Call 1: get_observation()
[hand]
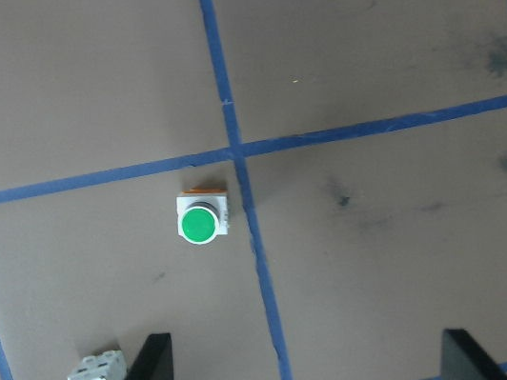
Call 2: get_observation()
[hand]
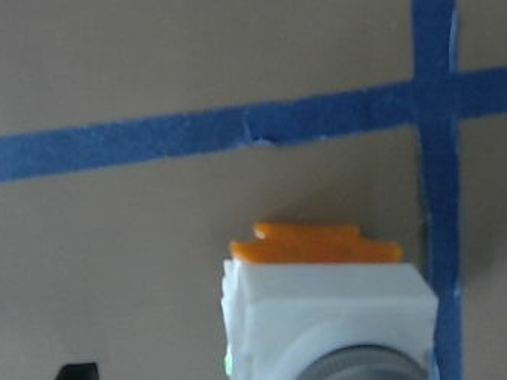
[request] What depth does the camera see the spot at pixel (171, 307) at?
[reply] 167 millimeters
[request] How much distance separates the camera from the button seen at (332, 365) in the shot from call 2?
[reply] 123 millimeters
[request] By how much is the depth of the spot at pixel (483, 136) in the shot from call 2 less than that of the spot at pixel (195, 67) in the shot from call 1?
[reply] 187 millimeters
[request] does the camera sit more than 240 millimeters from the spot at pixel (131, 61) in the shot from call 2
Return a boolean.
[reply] false
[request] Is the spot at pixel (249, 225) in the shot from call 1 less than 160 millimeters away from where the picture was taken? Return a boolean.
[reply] false
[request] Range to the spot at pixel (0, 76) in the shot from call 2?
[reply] 142 millimeters
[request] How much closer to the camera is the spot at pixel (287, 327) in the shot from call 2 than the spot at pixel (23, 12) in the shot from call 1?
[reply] 209 millimeters
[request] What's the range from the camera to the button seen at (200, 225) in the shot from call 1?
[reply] 307 millimeters
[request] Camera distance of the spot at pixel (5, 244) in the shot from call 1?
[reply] 373 millimeters
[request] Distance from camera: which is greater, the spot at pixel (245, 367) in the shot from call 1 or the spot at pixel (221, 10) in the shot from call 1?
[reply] the spot at pixel (245, 367) in the shot from call 1
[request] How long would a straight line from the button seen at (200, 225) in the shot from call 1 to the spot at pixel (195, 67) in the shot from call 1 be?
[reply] 128 millimeters
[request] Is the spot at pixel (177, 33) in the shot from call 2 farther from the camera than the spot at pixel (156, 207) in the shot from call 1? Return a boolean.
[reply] false
